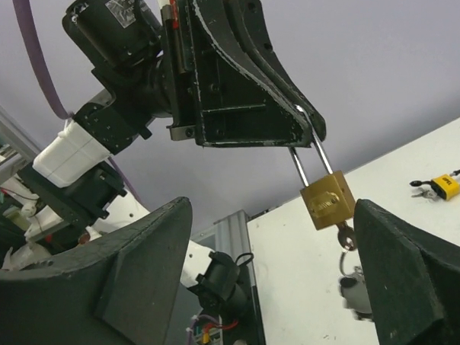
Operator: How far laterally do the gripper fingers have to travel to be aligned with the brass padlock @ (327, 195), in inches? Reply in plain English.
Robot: The left/right gap between the gripper fingers and the brass padlock @ (327, 195) measures 1.2 inches to the right.
